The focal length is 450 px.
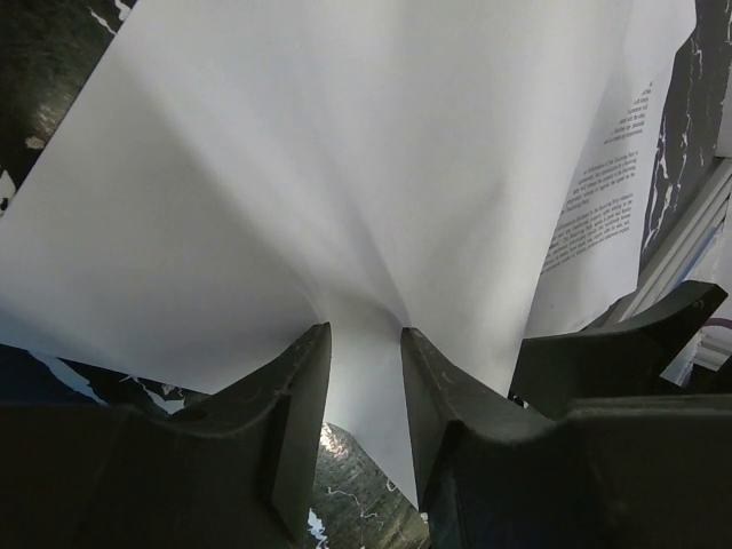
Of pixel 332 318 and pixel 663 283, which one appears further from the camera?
pixel 663 283

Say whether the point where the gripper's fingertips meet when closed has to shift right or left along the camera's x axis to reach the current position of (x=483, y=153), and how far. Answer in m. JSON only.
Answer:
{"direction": "right", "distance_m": 0.047}

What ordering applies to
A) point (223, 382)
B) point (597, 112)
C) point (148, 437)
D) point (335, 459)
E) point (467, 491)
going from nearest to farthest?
point (148, 437), point (467, 491), point (223, 382), point (335, 459), point (597, 112)

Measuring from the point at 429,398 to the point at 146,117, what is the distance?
0.085 m

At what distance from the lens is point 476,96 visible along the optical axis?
0.162 meters

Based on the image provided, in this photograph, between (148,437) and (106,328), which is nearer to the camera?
(148,437)

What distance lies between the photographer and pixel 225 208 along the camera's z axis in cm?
11.5

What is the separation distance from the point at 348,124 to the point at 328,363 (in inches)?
2.86

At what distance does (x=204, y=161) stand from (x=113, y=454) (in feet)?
0.294

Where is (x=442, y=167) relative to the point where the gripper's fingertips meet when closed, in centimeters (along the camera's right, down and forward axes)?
(2.9, -6.0, 1.3)

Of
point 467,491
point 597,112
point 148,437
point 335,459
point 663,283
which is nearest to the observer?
point 148,437

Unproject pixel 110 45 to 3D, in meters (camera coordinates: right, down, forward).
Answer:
(-0.052, -0.047, 0.089)

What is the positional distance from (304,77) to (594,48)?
0.157 meters

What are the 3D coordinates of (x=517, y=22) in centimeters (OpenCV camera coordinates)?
(5.5, -9.4, 16.2)

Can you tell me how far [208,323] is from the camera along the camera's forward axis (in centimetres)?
12.3

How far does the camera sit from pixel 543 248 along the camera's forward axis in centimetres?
22.2

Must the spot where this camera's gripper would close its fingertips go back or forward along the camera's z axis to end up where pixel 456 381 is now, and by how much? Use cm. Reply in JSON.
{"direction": "back", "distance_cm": 5.4}

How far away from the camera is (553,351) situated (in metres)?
0.211

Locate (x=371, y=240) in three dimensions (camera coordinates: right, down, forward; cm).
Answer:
(0.1, -1.3, 15.0)

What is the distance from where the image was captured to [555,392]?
0.696 feet

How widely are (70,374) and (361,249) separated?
0.088 metres

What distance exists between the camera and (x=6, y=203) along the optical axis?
0.087 metres

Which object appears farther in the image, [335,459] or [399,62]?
[335,459]

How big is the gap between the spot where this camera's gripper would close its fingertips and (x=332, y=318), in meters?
0.012

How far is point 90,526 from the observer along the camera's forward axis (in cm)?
2.8

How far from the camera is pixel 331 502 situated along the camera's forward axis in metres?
0.188
